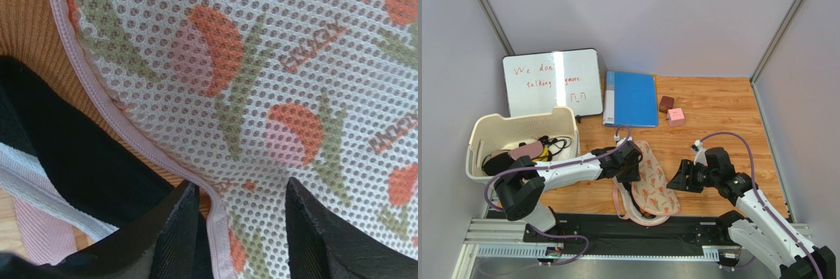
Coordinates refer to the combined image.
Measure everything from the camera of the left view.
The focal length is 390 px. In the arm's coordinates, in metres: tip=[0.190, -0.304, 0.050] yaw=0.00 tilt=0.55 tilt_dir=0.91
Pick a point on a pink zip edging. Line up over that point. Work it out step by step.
Pink zip edging: at (225, 228)
Going straight down, the gripper lands at: (241, 186)
Error right in the picture ≈ -0.008 m
Error up in the picture ≈ -0.013 m
Picture right, in the arm's axes = (cos(yaw), sin(yaw)) = (cos(0.00), sin(0.00)) = (1.000, 0.000)
Picture up, in the arm's axes = (-sin(yaw), cos(yaw)) = (0.000, 1.000)
Move = error right × picture right + error up × picture up = -0.008 × (1.000, 0.000) + (-0.013) × (0.000, 1.000) = (-0.008, -0.013) m
Goal = tip + move = (0.190, -0.304) + (-0.008, -0.013) = (0.182, -0.317) m
Distance to move = √((-0.008)² + (-0.013)²) = 0.015 m
Already lined up (within 0.02 m)? 0.015 < 0.02, so yes
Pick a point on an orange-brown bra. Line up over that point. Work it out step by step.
Orange-brown bra: at (18, 17)
Going straight down, the gripper lands at: (241, 186)
Error right in the picture ≈ -0.064 m
Error up in the picture ≈ 0.065 m
Picture right, in the arm's axes = (cos(yaw), sin(yaw)) = (cos(0.00), sin(0.00)) = (1.000, 0.000)
Picture up, in the arm's axes = (-sin(yaw), cos(yaw)) = (0.000, 1.000)
Move = error right × picture right + error up × picture up = -0.064 × (1.000, 0.000) + 0.065 × (0.000, 1.000) = (-0.064, 0.065) m
Goal = tip + move = (0.190, -0.304) + (-0.064, 0.065) = (0.126, -0.239) m
Distance to move = √((-0.064)² + 0.065²) = 0.091 m
Already lined up (within 0.02 m)? 0.091 ≥ 0.02, so no
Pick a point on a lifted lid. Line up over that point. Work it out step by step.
Lifted lid: at (304, 52)
Going straight down, the gripper lands at: (241, 186)
Error right in the picture ≈ 0.019 m
Error up in the picture ≈ 0.052 m
Picture right, in the arm's axes = (cos(yaw), sin(yaw)) = (cos(0.00), sin(0.00)) = (1.000, 0.000)
Picture up, in the arm's axes = (-sin(yaw), cos(yaw)) = (0.000, 1.000)
Move = error right × picture right + error up × picture up = 0.019 × (1.000, 0.000) + 0.052 × (0.000, 1.000) = (0.019, 0.052) m
Goal = tip + move = (0.190, -0.304) + (0.019, 0.052) = (0.209, -0.252) m
Distance to move = √(0.019² + 0.052²) = 0.055 m
Already lined up (within 0.02 m)? 0.055 ≥ 0.02, so no
